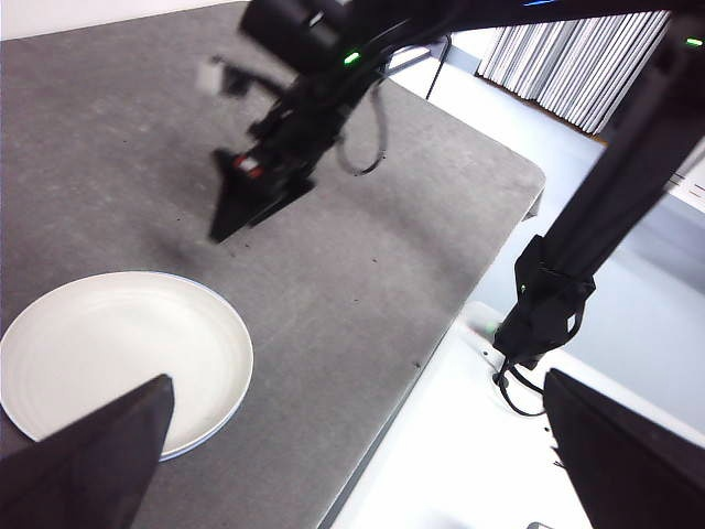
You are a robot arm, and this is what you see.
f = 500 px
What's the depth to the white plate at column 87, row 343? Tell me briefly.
Somewhere near 463 mm.
